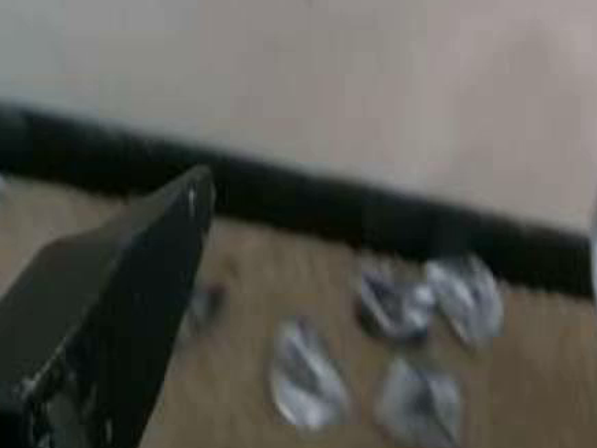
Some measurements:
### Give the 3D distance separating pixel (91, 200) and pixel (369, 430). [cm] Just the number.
22.8

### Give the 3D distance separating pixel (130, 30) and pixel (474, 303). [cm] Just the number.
27.3

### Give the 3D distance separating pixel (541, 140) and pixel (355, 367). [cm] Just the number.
17.1

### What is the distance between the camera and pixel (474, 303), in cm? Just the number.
48.8

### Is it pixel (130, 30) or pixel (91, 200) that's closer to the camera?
pixel (130, 30)

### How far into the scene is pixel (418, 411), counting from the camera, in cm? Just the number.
45.2

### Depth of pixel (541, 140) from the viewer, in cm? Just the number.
42.3

